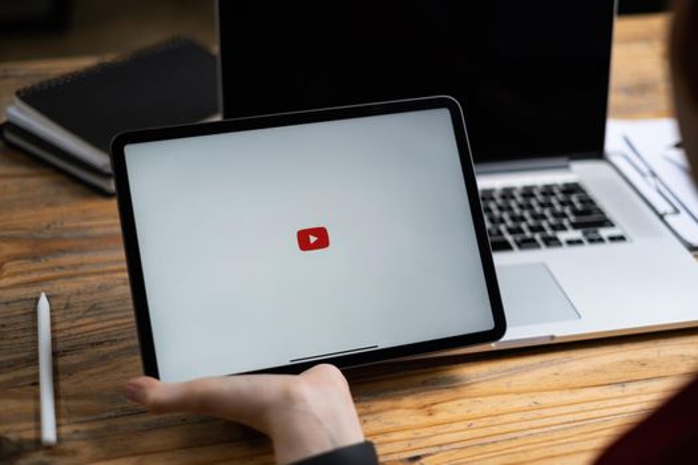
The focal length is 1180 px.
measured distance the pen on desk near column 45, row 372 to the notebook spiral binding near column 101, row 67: 0.450 meters
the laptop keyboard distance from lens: 1.044 meters
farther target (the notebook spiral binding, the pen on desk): The notebook spiral binding
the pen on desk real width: 0.010 meters
